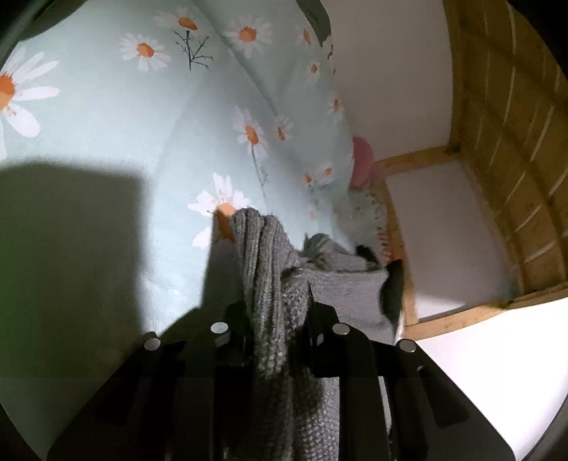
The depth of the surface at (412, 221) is 1178 millimetres.
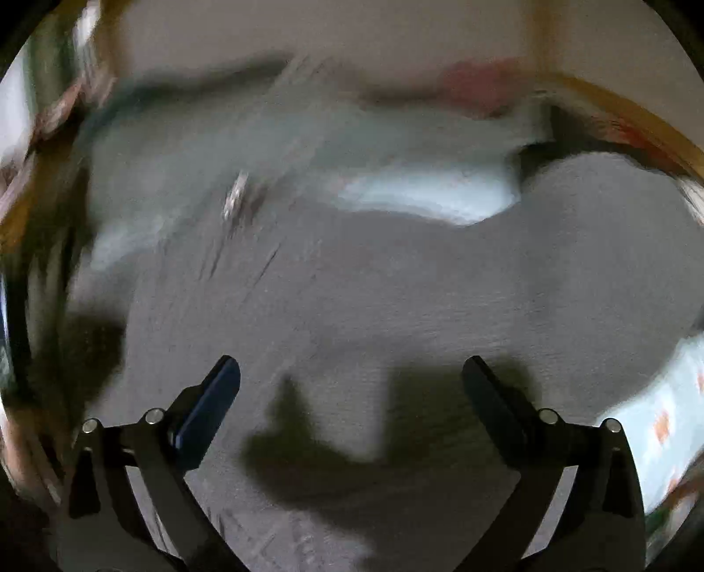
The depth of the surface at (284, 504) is 121 millimetres.
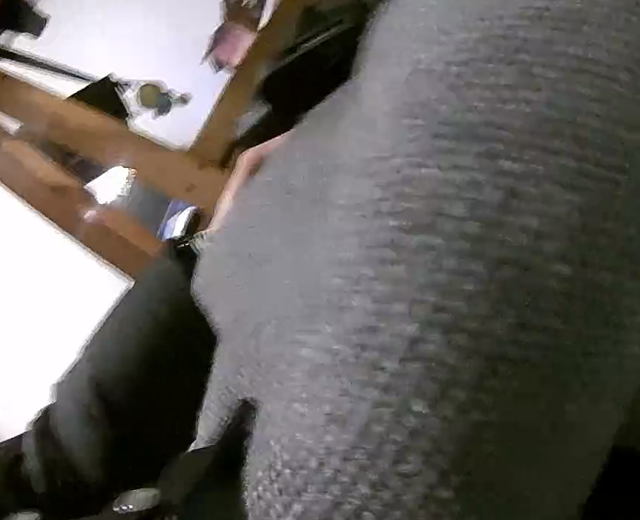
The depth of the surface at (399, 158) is 68 millimetres.
